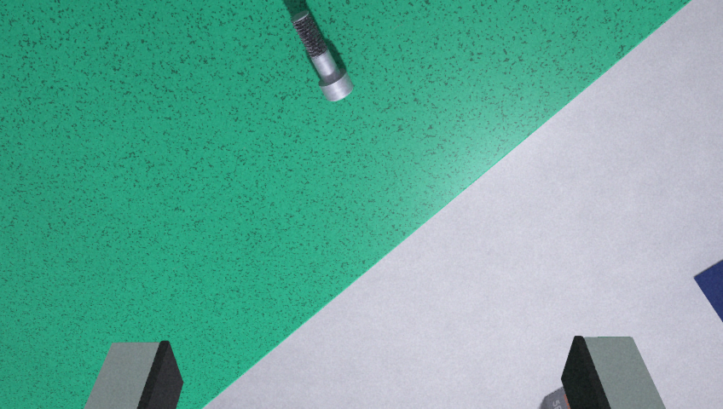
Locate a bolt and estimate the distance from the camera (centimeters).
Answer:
(322,59), 22.1 centimeters

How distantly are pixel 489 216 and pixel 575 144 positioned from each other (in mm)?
220

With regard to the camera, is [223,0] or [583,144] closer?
[223,0]

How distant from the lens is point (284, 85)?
0.238m

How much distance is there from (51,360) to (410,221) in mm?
235

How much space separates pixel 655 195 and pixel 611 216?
9.0 cm

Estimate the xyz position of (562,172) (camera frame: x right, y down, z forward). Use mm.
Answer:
(387, -62, 1110)

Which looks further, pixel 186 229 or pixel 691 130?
pixel 691 130

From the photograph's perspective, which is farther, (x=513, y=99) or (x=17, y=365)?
(x=17, y=365)

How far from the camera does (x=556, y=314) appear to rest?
135.9cm

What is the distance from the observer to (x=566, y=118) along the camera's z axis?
3.402ft

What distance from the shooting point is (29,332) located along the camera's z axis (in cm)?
33.0

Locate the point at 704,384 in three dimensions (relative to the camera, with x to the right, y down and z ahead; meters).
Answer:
(0.915, 0.481, 1.535)

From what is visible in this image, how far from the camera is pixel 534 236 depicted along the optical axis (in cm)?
120.9

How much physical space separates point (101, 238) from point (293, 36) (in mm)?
146

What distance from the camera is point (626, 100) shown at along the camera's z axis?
3.334 ft

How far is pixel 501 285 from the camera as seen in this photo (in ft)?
4.257

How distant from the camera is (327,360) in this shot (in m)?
1.455
